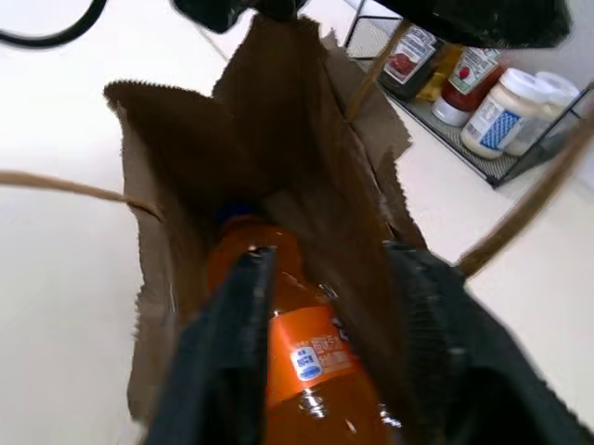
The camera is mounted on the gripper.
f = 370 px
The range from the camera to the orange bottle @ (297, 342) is 17.1 cm.
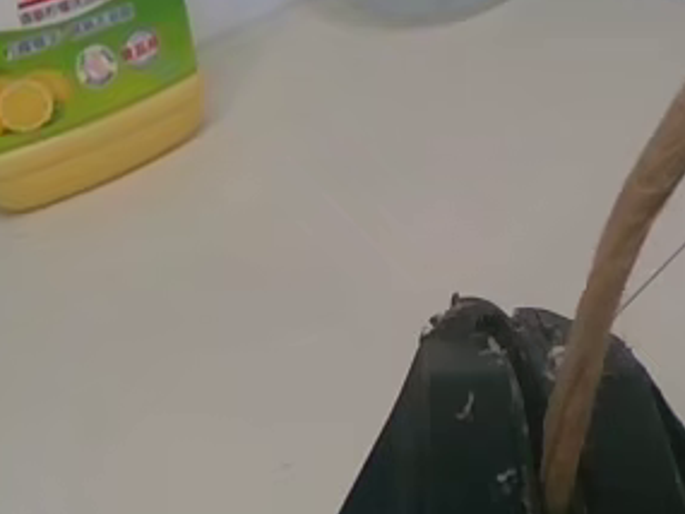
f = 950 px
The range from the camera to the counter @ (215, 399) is 39.6 cm.
